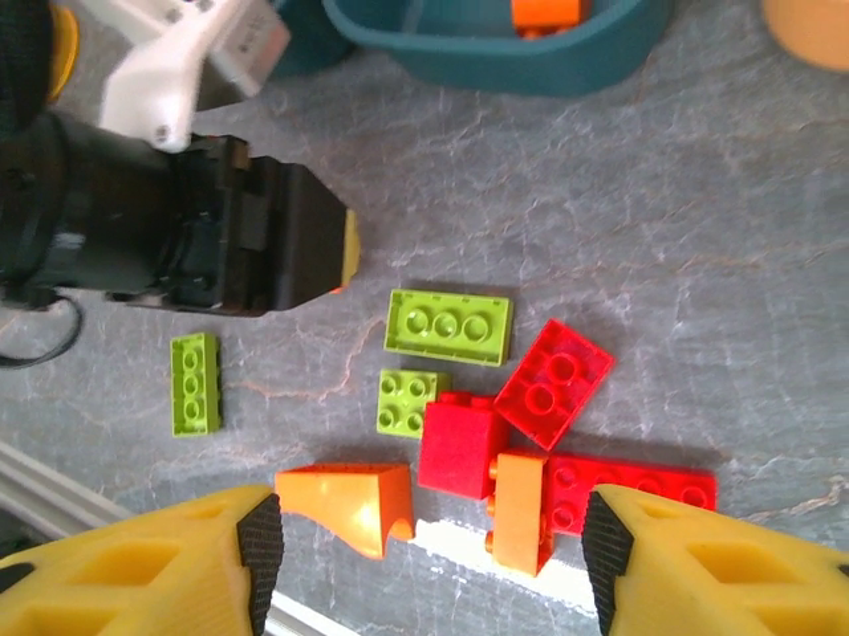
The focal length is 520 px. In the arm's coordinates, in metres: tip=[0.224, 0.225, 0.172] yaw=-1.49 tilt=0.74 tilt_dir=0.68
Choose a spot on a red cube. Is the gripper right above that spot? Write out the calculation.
Red cube: pixel (462, 448)
Going straight down, the gripper lands at: (594, 434)
Error right in the picture ≈ -0.051 m
Error up in the picture ≈ -0.005 m
Picture right, in the arm's axes = (cos(yaw), sin(yaw)) = (cos(-1.49), sin(-1.49)) = (0.081, -0.997)
Picture up, in the arm's axes = (-sin(yaw), cos(yaw)) = (0.997, 0.081)
Move = error right · picture right + error up · picture up = -0.051 · (0.081, -0.997) + (-0.005) · (0.997, 0.081) = (-0.009, 0.050) m
New position = tip + move = (0.224, 0.225) + (-0.009, 0.050) = (0.215, 0.275) m
Length of the move = √((-0.009)² + 0.050²) = 0.051 m
Lined up (within 0.02 m)? 0.051 ≥ 0.02, so no
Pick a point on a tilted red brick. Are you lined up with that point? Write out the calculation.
Tilted red brick: pixel (553, 382)
Going straight down, the gripper lands at: (594, 434)
Error right in the picture ≈ -0.012 m
Error up in the picture ≈ 0.023 m
Picture right, in the arm's axes = (cos(yaw), sin(yaw)) = (cos(-1.49), sin(-1.49)) = (0.081, -0.997)
Picture up, in the arm's axes = (-sin(yaw), cos(yaw)) = (0.997, 0.081)
Move = error right · picture right + error up · picture up = -0.012 · (0.081, -0.997) + 0.023 · (0.997, 0.081) = (0.022, 0.014) m
New position = tip + move = (0.224, 0.225) + (0.022, 0.014) = (0.246, 0.239) m
Length of the move = √(0.022² + 0.014²) = 0.026 m
Lined up (within 0.02 m)? 0.026 ≥ 0.02, so no
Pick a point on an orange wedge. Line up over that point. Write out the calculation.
Orange wedge: pixel (348, 501)
Going straight down, the gripper lands at: (594, 434)
Error right in the picture ≈ -0.110 m
Error up in the picture ≈ -0.033 m
Picture right, in the arm's axes = (cos(yaw), sin(yaw)) = (cos(-1.49), sin(-1.49)) = (0.081, -0.997)
Picture up, in the arm's axes = (-sin(yaw), cos(yaw)) = (0.997, 0.081)
Move = error right · picture right + error up · picture up = -0.110 · (0.081, -0.997) + (-0.033) · (0.997, 0.081) = (-0.042, 0.107) m
New position = tip + move = (0.224, 0.225) + (-0.042, 0.107) = (0.182, 0.332) m
Length of the move = √((-0.042)² + 0.107²) = 0.115 m
Lined up already (within 0.02 m)? 0.115 ≥ 0.02, so no
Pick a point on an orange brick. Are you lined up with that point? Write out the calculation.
Orange brick: pixel (524, 510)
Going straight down, the gripper lands at: (594, 434)
Error right in the picture ≈ -0.023 m
Error up in the picture ≈ -0.029 m
Picture right, in the arm's axes = (cos(yaw), sin(yaw)) = (cos(-1.49), sin(-1.49)) = (0.081, -0.997)
Picture up, in the arm's axes = (-sin(yaw), cos(yaw)) = (0.997, 0.081)
Move = error right · picture right + error up · picture up = -0.023 · (0.081, -0.997) + (-0.029) · (0.997, 0.081) = (-0.031, 0.021) m
New position = tip + move = (0.224, 0.225) + (-0.031, 0.021) = (0.193, 0.246) m
Length of the move = √((-0.031)² + 0.021²) = 0.037 m
Lined up (within 0.02 m)? 0.037 ≥ 0.02, so no
